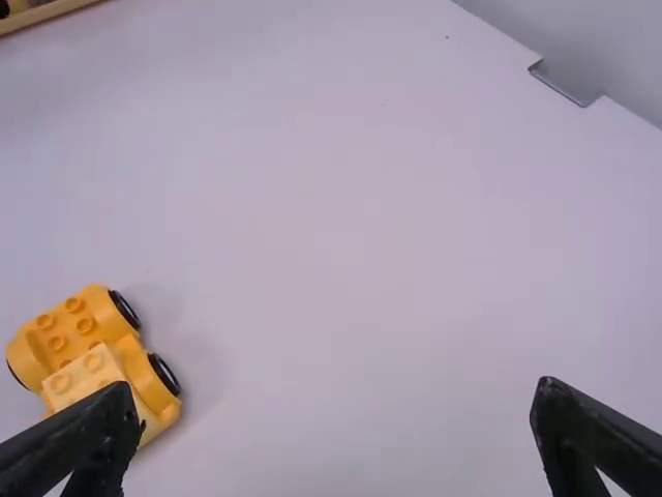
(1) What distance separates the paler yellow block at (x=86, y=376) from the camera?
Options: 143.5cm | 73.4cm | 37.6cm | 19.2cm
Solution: 19.2cm
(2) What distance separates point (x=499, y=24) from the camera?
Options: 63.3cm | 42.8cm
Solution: 42.8cm
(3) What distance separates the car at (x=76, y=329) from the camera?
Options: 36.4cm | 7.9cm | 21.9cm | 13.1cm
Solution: 21.9cm
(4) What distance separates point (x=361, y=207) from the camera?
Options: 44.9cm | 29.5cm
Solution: 29.5cm
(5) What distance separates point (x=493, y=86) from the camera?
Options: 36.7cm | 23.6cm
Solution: 36.7cm
